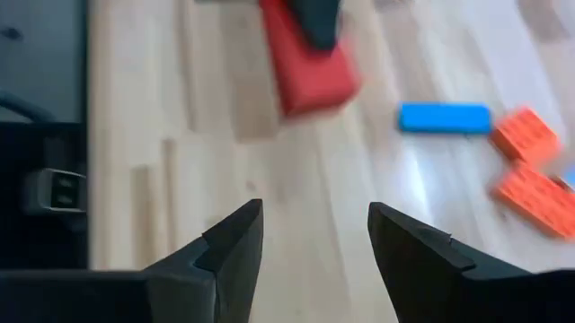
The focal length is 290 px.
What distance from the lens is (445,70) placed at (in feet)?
0.944

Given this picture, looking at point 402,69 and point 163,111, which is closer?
point 402,69

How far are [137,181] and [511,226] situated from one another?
0.377m

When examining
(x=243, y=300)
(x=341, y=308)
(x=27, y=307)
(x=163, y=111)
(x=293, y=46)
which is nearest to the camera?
(x=27, y=307)

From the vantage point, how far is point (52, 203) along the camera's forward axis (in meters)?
0.294

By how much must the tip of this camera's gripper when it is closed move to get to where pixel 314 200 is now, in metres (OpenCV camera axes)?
(0.013, 0.017, 0.179)

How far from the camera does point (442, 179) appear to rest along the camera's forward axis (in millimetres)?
268

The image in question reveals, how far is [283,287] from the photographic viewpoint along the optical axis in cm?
27.6

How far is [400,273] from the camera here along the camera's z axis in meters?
0.082

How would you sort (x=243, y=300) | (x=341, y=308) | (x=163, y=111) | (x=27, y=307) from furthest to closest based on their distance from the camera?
(x=163, y=111) > (x=341, y=308) > (x=243, y=300) > (x=27, y=307)

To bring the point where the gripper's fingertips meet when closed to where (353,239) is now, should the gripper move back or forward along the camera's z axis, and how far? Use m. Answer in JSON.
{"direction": "forward", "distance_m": 0.164}

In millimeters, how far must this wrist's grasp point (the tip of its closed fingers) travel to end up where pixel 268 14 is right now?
84

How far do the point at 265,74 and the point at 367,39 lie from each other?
0.383 feet

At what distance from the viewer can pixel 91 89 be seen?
0.376 metres

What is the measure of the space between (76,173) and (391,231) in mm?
363

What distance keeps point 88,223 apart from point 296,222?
24.4 cm

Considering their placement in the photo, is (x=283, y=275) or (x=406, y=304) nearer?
(x=406, y=304)

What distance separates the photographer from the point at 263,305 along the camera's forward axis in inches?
10.89

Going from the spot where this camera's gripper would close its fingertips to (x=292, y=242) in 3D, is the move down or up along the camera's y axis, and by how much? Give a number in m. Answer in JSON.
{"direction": "down", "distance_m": 0.058}

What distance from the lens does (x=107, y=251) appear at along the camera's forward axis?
1.055ft

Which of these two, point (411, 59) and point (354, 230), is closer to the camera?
point (354, 230)

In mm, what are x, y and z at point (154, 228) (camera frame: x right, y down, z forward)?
(-149, 70, 316)

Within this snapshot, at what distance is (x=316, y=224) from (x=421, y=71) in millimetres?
186

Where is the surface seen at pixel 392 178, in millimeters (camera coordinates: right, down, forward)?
(96, 14, 277)

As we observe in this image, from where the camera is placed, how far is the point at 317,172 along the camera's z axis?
29.3 centimetres

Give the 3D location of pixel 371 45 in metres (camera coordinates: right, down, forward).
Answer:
(0.086, -0.126, 0.309)

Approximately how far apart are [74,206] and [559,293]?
1.273ft
